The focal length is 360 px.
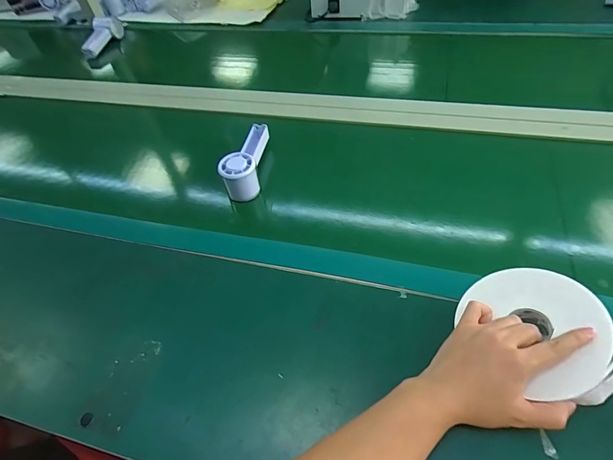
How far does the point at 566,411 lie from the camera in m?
0.324

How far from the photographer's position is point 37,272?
2.960 ft

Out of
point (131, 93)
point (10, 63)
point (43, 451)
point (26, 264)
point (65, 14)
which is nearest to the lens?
point (26, 264)

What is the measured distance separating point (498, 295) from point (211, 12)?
116.5 centimetres

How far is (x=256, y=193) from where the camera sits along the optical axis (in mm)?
592

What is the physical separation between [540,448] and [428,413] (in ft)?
0.379

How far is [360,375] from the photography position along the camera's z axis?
0.729 meters

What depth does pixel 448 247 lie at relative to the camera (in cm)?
51.1

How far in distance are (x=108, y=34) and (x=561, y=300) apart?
3.946ft

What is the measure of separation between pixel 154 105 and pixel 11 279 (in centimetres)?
88.6

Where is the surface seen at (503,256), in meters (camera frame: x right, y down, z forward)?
(0.267, 0.036, 0.495)

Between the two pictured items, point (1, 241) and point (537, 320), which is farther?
point (1, 241)

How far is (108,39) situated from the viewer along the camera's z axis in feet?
3.302

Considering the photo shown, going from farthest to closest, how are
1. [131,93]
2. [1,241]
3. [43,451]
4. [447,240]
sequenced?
[131,93] > [43,451] > [1,241] > [447,240]

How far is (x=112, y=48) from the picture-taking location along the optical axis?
41.04 inches

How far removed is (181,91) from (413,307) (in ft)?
4.335

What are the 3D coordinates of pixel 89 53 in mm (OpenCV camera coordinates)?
(-578, -468, 968)

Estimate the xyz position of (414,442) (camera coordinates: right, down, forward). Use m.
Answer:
(0.094, 0.184, 0.317)

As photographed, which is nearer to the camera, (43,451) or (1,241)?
(1,241)

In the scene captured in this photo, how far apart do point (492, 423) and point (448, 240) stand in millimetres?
243

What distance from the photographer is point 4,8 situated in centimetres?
139.5

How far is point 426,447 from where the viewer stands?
321 millimetres

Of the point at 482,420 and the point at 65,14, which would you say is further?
the point at 65,14
